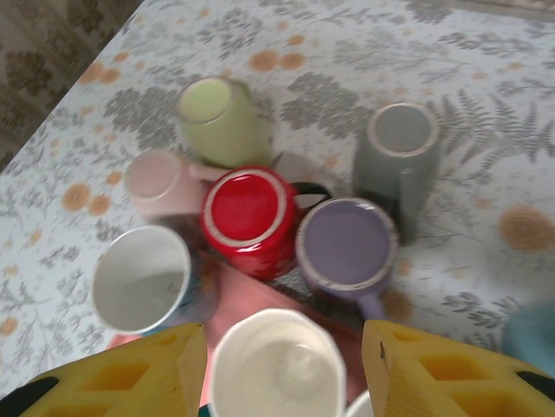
Measured from the camera, the surface at (x=85, y=269) is 387mm away.
From the viewpoint of this photo, the cream mug located at (x=276, y=365) is 291mm away.
Measured from the camera, the closer of the surface at (x=127, y=363) and the surface at (x=398, y=128) is the surface at (x=127, y=363).
From the viewpoint of this photo, the surface at (x=423, y=54) is 416mm away.
From the viewpoint of this photo, the surface at (x=323, y=29) is 465mm away.
In the real scene, the surface at (x=398, y=128) and the cream mug located at (x=276, y=365) are separated by 222mm, point to point.
